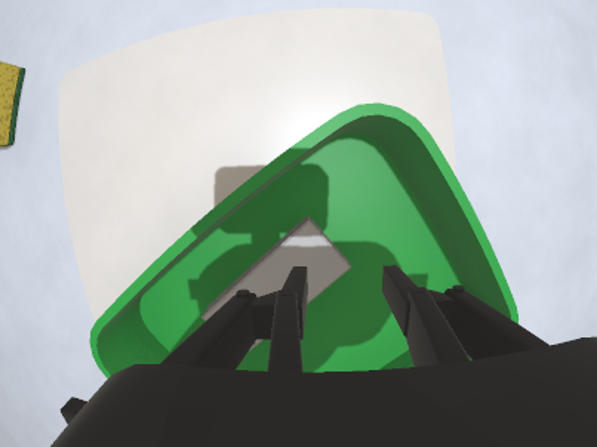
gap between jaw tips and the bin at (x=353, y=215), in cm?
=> 4.9 centimetres in a straight line.
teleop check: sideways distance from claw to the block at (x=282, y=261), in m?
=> About 0.031 metres to the left.
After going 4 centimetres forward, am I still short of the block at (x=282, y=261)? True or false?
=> False.
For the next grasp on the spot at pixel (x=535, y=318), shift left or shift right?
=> Should be right.
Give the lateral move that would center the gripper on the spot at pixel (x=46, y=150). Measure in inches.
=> From here, 8.4 inches to the left.
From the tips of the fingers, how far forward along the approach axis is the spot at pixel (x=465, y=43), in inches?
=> 2.0 inches ahead.
